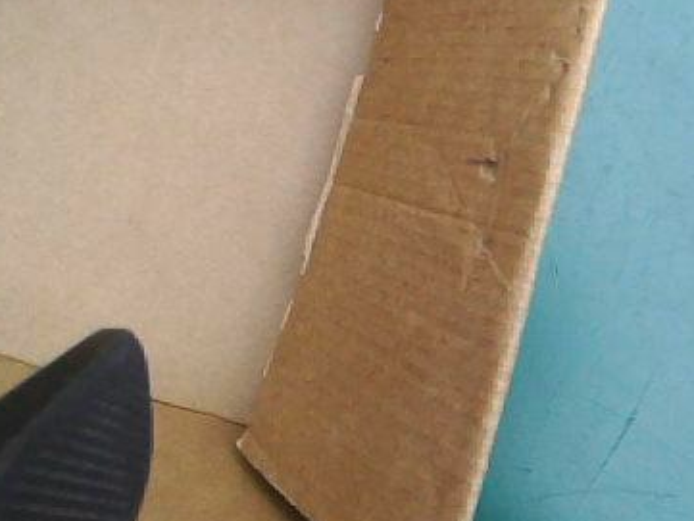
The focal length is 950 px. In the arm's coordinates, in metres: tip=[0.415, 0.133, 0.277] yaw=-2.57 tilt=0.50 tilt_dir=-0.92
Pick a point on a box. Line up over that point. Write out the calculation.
Box: at (229, 14)
Where the gripper would land: (459, 330)
Error right in the picture ≈ -0.078 m
Error up in the picture ≈ 0.102 m
Picture right, in the arm's axes = (cos(yaw), sin(yaw)) = (cos(-2.57), sin(-2.57)) = (-0.841, -0.541)
Picture up, in the arm's axes = (-sin(yaw), cos(yaw)) = (0.541, -0.841)
Move = error right · picture right + error up · picture up = -0.078 · (-0.841, -0.541) + 0.102 · (0.541, -0.841) = (0.121, -0.044) m
New position = tip + move = (0.415, 0.133) + (0.121, -0.044) = (0.536, 0.089) m
Distance to move = √(0.121² + (-0.044)²) = 0.129 m
Already lined up (within 0.02 m)? 0.129 ≥ 0.02, so no
